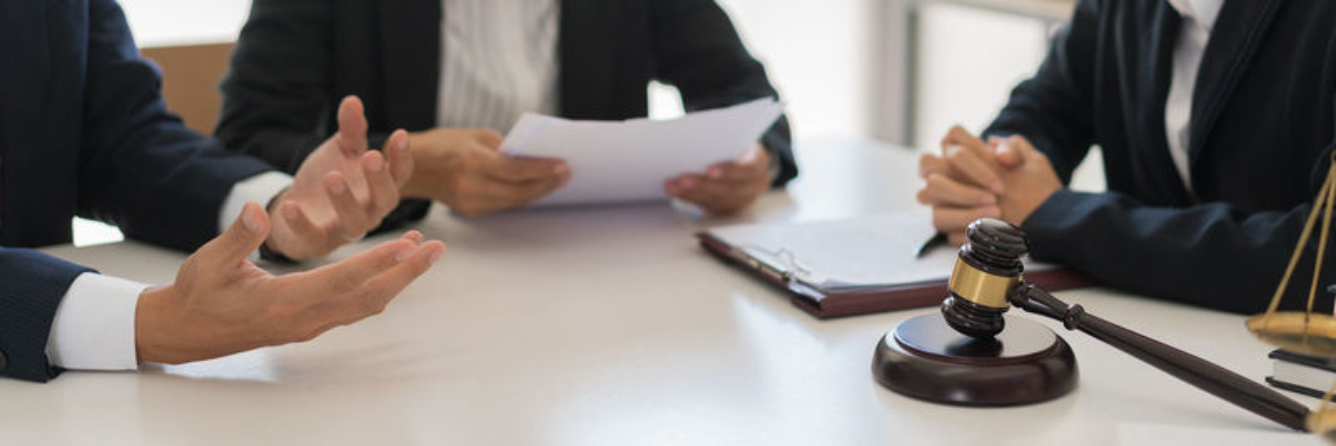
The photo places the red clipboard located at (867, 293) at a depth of 4.0 feet.
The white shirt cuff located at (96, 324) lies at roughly 3.7 feet from the camera.
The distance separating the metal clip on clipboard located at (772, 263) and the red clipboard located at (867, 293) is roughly 0.3 feet.
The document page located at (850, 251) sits 4.3 feet from the camera.
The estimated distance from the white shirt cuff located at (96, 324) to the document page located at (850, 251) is 1.6 feet.
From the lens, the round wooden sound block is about 3.5 feet away.
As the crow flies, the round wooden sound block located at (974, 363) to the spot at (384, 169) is 1.5 feet.
